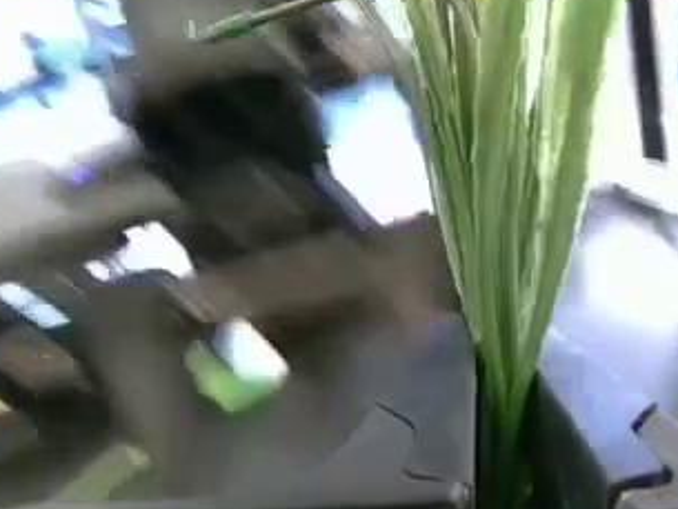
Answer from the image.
Report the depth value at the spot at (634, 327). [inches] No need to be exact. Format: JSON
Answer:
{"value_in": 19}
Please tell me the depth of the spot at (34, 38) as seen from the camera. [inches] No need to be exact. Format: JSON
Answer:
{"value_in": 108}
Between the spot at (627, 196) and the spot at (527, 330), which is at greater depth? Format: JSON
Answer:
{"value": "spot at (627, 196)"}
How far into the scene is the spot at (45, 52), counting from the camera in inches? No need to be exact. Format: JSON
Answer:
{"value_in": 109}
Hey, which is nearer the camera, the spot at (639, 212) or the spot at (543, 427)? Format: JSON
Answer:
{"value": "spot at (543, 427)"}
Give an estimate of the distance between the spot at (543, 427) and the spot at (639, 212). [inches] No need to be exact. Format: JSON
Answer:
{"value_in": 24}
